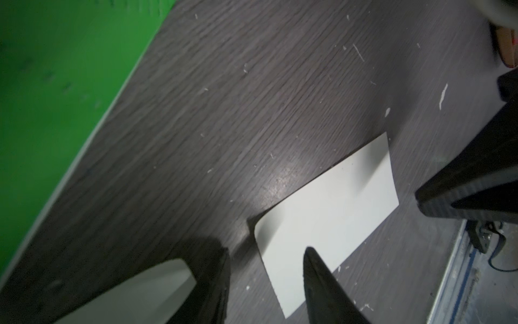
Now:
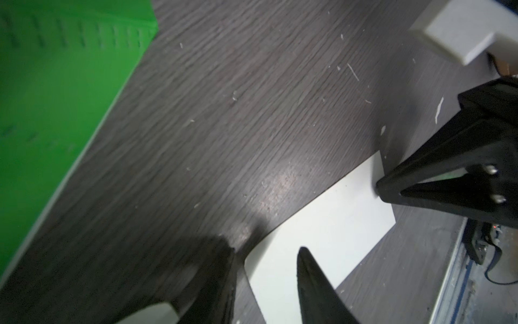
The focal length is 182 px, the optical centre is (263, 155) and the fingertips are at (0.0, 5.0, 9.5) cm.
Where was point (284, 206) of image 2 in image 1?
[291, 179]
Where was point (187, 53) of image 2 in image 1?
[202, 24]
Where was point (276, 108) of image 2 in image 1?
[285, 83]
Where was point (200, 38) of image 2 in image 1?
[214, 11]
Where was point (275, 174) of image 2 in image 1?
[283, 147]
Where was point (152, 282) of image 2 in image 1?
[169, 239]
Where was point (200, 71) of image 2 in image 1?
[213, 42]
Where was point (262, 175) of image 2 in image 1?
[270, 147]
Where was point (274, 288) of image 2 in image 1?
[281, 258]
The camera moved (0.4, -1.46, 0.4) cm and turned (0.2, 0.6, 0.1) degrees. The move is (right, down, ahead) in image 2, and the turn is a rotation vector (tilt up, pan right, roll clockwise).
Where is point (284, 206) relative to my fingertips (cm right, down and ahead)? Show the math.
In image 1: (291, 179)
Lens distortion: small
Without the rotation = (291, 179) rotated by (-0.2, -0.6, -0.1) degrees = (289, 180)
Shift in y = 180 - 206 = -26 px
Pixels from centre = 180 - 155 = 25 px
Depth = (focal length * move down - pixels from centre * move ahead) / shift = (182 * (-1.46) - 25 * 0.4) / (-26) = (-265.72 - 10) / (-26) = -275.72 / (-26) = 10.6 cm
Right of the camera ≈ 1.2 cm
Down from the camera ≈ 2.8 cm
Offset = (right, down, depth) - fingertips = (1.2, 2.8, 10.6) - (0.0, 5.0, 9.5) = (1.2, -2.2, 1.1) cm
Would closing now pinch that exact spot? no
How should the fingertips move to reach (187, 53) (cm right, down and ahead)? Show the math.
In image 1: (202, 24)
Lens distortion: small
Without the rotation = (202, 24) rotated by (-0.2, -0.6, -0.1) degrees = (200, 25)
Shift in y = 25 - 53 = -28 px
Pixels from centre = 25 - 155 = -130 px
Depth = (focal length * move down - pixels from centre * move ahead) / shift = (182 * (-1.46) - (-130) * 0.4) / (-28) = (-265.72 - (-52)) / (-28) = -213.72 / (-28) = 7.6 cm
Right of the camera ≈ -3.2 cm
Down from the camera ≈ -4.0 cm
Offset = (right, down, depth) - fingertips = (-3.2, -4.0, 7.6) - (0.0, 5.0, 9.5) = (-3.2, -9.0, -1.9) cm
Would closing now pinch that exact spot? no
